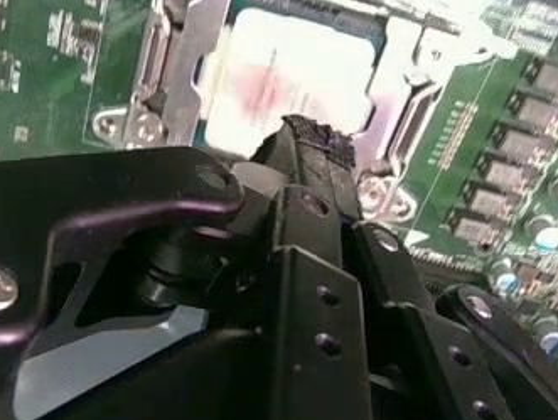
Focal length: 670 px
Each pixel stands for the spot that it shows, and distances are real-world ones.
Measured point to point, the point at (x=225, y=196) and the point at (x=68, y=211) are 1.2 inches apart.
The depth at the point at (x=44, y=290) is 2.9 inches.
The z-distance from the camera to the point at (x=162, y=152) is 4.3 inches.
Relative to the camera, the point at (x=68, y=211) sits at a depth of 3.3 inches.
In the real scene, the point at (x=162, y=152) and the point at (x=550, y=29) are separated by 4.9 inches, point to point.
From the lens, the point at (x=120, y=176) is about 3.8 inches away.
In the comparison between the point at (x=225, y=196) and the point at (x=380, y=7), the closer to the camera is the point at (x=225, y=196).
